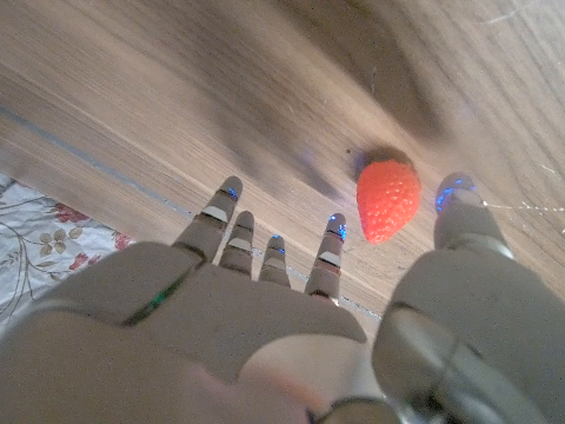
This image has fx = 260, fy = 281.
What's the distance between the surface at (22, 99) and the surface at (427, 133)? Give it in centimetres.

35.4

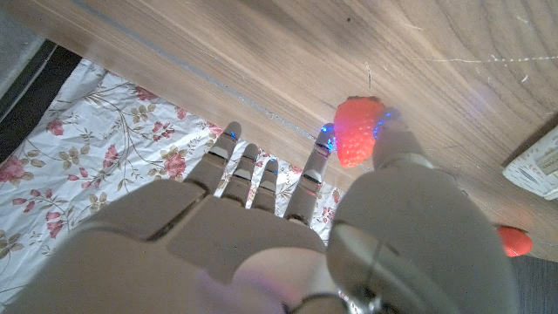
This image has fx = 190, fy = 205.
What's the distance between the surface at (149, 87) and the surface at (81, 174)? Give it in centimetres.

25.3

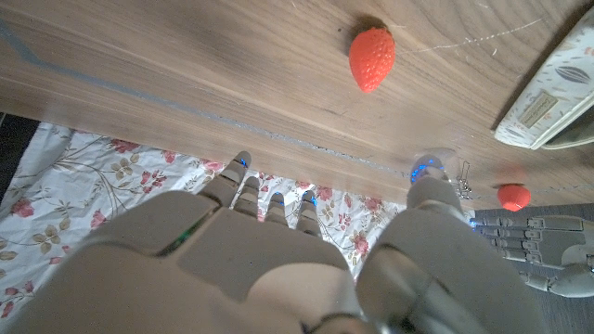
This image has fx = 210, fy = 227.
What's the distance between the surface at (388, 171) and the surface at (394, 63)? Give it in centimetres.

33.3

